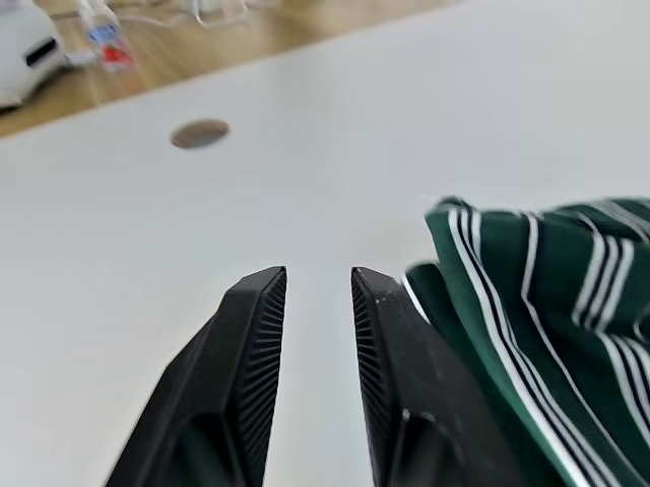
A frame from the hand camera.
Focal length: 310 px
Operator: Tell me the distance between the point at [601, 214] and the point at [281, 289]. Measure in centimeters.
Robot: 18.8
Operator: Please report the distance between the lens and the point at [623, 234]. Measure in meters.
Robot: 0.162
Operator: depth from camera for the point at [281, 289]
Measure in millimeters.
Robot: 87
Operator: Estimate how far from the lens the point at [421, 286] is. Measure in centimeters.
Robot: 14.7
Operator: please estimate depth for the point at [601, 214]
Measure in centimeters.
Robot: 17.0
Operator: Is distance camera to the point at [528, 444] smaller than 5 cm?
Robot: No
